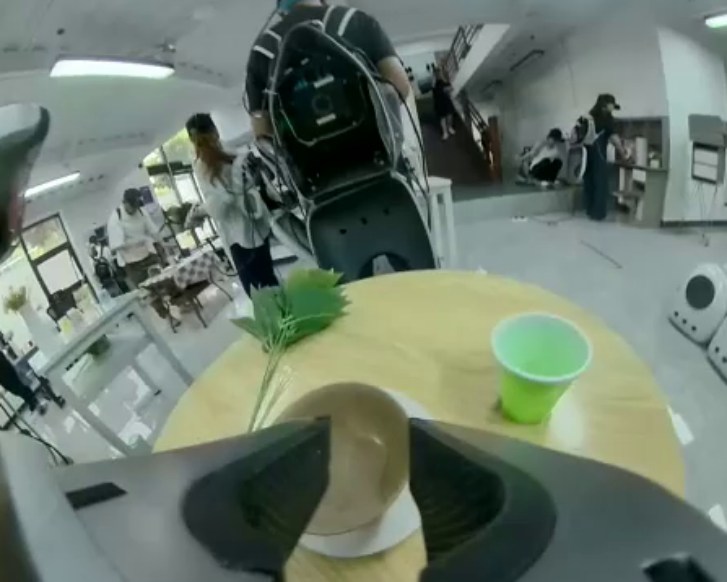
- depth of the green cup at pixel (540, 364)
- 6.9 inches
- What is the true 3D distance from the green cup at pixel (540, 364) to the leafy sprig at pixel (287, 312)?
- 12.5 inches
- Say the depth of the leafy sprig at pixel (287, 312).
- 13.8 inches
- Measure the spot at pixel (570, 363) to the spot at pixel (553, 114), straight line.
- 208.4 inches
- What's the length of the vector from the spot at pixel (599, 282) to the spot at pixel (356, 223)?
- 70.6 inches
